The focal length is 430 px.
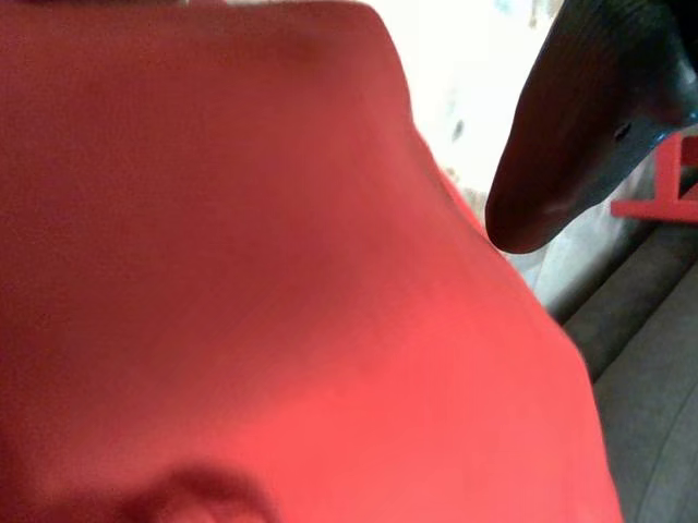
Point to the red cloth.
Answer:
[273, 272]

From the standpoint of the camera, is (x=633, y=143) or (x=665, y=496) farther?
(x=665, y=496)

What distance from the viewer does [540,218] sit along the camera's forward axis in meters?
0.084

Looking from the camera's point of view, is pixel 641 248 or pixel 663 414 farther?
pixel 641 248

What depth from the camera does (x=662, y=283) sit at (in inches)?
35.51

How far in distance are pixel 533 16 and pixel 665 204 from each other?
0.523 metres

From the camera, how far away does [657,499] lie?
23.91 inches

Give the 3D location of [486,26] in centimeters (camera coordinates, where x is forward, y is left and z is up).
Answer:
(69.4, -21.8, 37.7)

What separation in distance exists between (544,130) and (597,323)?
96.7 cm

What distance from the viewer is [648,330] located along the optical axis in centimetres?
82.4

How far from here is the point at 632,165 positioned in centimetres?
6.7

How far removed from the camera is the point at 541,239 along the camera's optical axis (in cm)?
9.3

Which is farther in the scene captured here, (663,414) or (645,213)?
(645,213)

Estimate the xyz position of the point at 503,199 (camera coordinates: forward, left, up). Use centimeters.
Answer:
(9.0, -3.1, 1.2)

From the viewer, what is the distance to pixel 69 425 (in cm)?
4.8

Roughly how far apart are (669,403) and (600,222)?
48.3cm

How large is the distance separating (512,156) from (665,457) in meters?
0.770

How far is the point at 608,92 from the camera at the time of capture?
5.7cm
